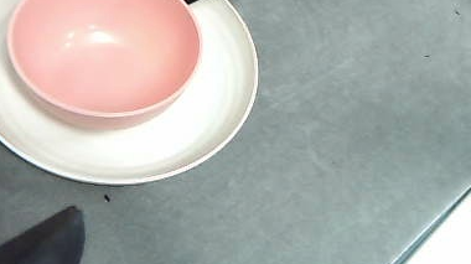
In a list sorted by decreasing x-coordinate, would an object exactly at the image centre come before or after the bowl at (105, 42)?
before
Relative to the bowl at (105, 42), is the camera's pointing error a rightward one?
yes
